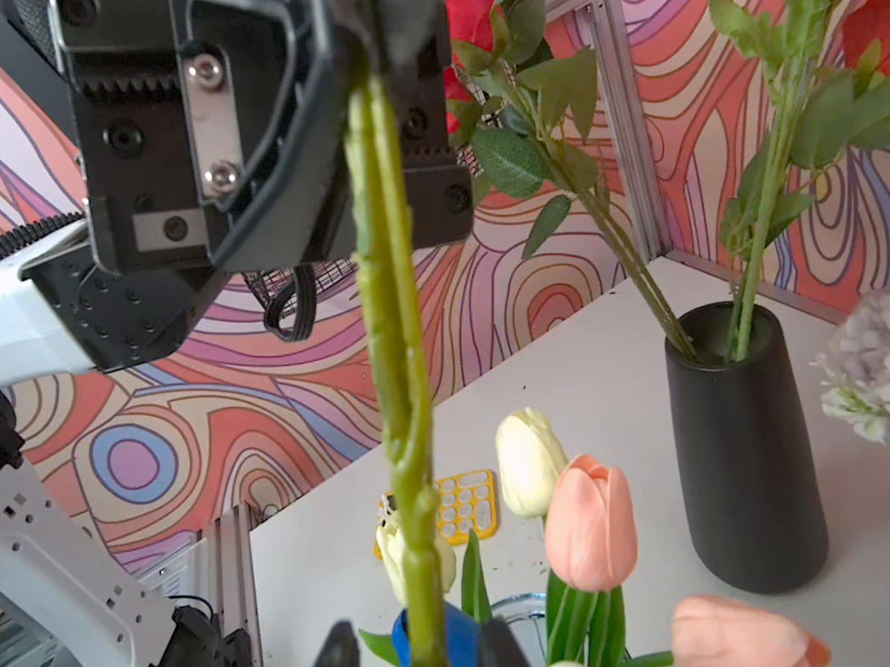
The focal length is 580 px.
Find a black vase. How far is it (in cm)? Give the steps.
Pixel: (747, 449)
Edge pixels: (712, 302), (771, 594)
Size in the image = √((771 - 712)² + (594 - 302)²) = 298 px
Actual size ≈ 22.7 cm
Depth = focal length · actual size / size in the image = 580 · 22.7 / 298 = 44.2 cm
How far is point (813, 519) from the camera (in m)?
0.44
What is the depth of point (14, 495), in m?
0.40
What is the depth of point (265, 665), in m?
0.61
